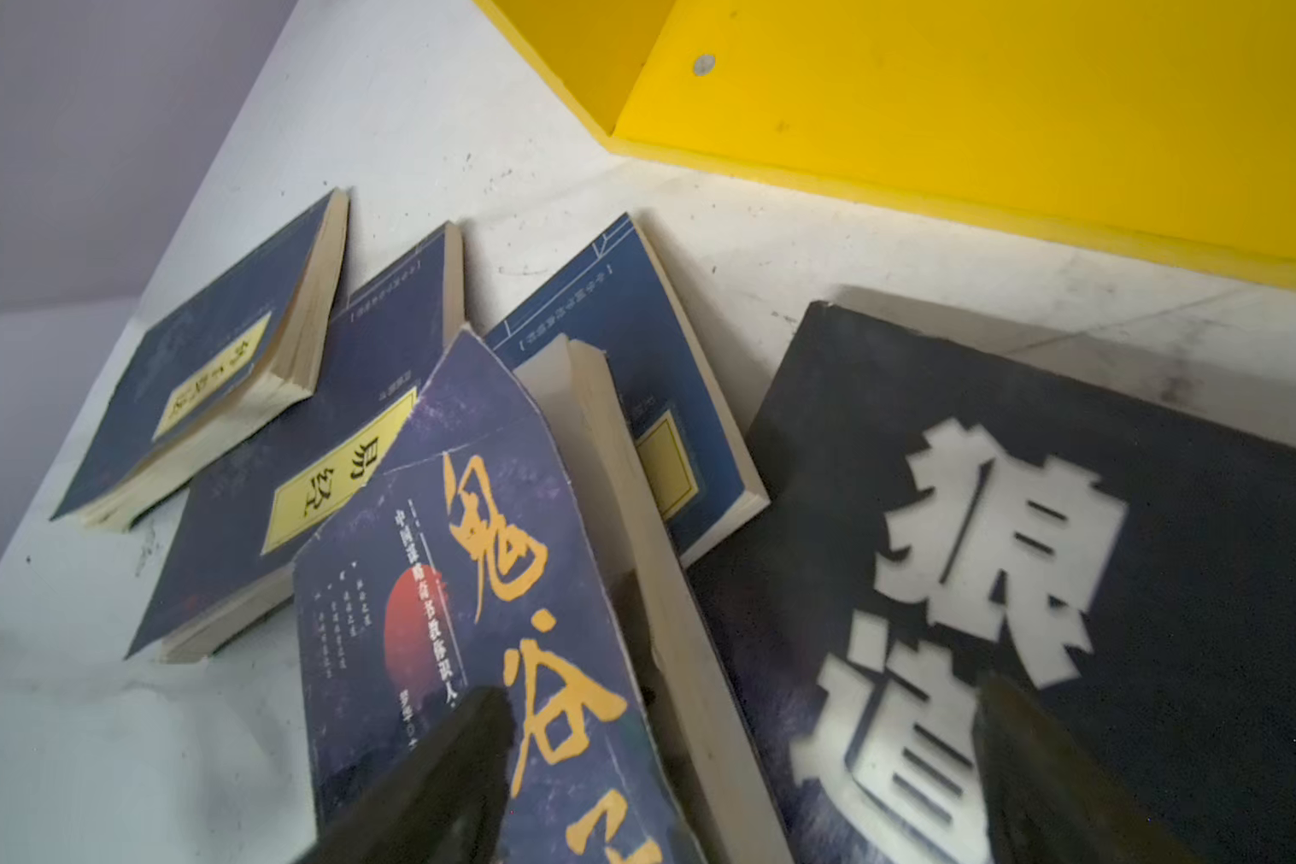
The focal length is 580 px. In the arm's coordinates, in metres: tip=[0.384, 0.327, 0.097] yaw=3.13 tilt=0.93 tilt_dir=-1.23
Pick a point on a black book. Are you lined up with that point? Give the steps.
Black book: pixel (1253, 560)
Where the gripper would land if it went straight down: (827, 682)
Offset right in the image ≈ 0.089 m
Offset up in the image ≈ 0.022 m
Image right, in the arm's axes = (cos(yaw), sin(yaw)) = (cos(3.13), sin(3.13)) = (-1.000, 0.012)
Image up, in the arm's axes = (-sin(yaw), cos(yaw)) = (-0.012, -1.000)
Move = offset right × image right + offset up × image up = 0.089 × (-1.000, 0.012) + 0.022 × (-0.012, -1.000) = (-0.089, -0.021) m
New position = tip + move = (0.384, 0.327) + (-0.089, -0.021) = (0.295, 0.306) m
Length of the move = √((-0.089)² + (-0.021)²) = 0.091 m
Lined up (within 0.02 m)? 0.091 ≥ 0.02, so no
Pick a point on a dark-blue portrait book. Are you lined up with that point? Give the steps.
Dark-blue portrait book: pixel (472, 595)
Where the gripper would land if it went straight down: (827, 682)
Offset right in the image ≈ -0.094 m
Offset up in the image ≈ 0.021 m
Image right, in the arm's axes = (cos(yaw), sin(yaw)) = (cos(3.13), sin(3.13)) = (-1.000, 0.012)
Image up, in the arm's axes = (-sin(yaw), cos(yaw)) = (-0.012, -1.000)
Move = offset right × image right + offset up × image up = -0.094 × (-1.000, 0.012) + 0.021 × (-0.012, -1.000) = (0.094, -0.022) m
New position = tip + move = (0.384, 0.327) + (0.094, -0.022) = (0.478, 0.305) m
Length of the move = √(0.094² + (-0.022)²) = 0.097 m
Lined up (within 0.02 m)? 0.097 ≥ 0.02, so no
